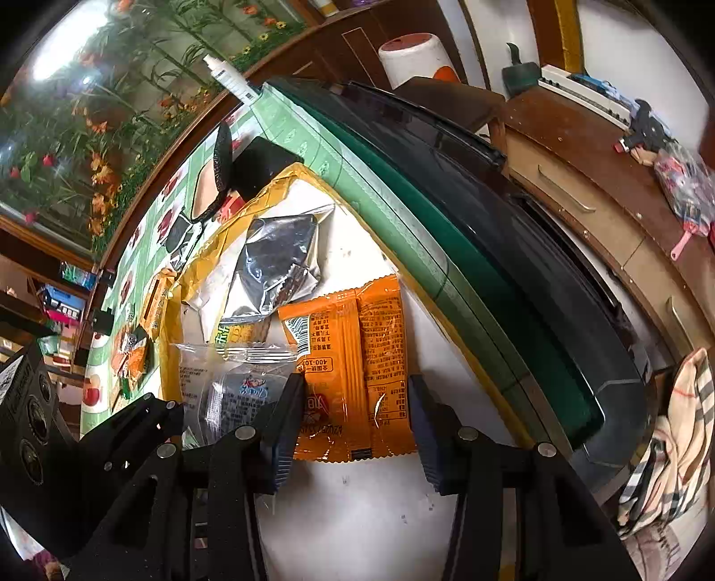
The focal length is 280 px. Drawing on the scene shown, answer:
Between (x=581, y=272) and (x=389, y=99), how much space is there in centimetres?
35.5

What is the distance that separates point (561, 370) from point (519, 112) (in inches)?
36.35

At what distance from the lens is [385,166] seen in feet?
0.50

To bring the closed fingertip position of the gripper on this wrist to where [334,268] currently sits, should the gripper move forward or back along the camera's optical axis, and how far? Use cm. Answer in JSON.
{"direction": "forward", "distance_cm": 5.6}

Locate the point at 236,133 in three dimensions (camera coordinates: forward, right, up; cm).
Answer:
(42.4, -23.0, 34.4)

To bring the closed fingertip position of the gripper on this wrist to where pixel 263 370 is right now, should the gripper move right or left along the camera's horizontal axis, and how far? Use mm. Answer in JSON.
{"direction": "left", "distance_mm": 45}

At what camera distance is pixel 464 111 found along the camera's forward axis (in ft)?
1.77

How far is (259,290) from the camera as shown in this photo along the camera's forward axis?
172 mm

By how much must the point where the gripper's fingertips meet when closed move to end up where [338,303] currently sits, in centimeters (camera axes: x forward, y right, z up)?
(0.3, -0.8, 3.9)

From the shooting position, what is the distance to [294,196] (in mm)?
215

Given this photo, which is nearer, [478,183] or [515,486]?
[515,486]

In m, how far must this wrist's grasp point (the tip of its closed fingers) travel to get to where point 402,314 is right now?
0.04

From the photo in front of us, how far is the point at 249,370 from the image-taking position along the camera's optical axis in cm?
12.6

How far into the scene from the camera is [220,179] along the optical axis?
278mm

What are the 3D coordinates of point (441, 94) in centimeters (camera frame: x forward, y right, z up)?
(59.0, 25.9, 62.4)

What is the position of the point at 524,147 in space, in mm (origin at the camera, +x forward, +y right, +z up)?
(620, 532, 499)

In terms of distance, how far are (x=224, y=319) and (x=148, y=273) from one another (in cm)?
38.4

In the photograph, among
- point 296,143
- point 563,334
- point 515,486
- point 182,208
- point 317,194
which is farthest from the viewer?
point 182,208

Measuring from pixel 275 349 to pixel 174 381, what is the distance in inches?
4.93

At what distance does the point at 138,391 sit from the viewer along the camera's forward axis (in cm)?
31.2

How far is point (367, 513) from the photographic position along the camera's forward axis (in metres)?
0.12

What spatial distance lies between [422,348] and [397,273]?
41 mm

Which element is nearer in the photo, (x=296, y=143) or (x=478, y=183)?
(x=478, y=183)

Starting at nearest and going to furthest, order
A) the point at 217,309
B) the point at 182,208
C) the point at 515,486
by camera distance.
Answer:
the point at 515,486
the point at 217,309
the point at 182,208

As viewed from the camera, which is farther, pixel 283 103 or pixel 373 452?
pixel 283 103

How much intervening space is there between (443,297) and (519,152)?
87.4 centimetres

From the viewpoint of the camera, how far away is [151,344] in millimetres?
316
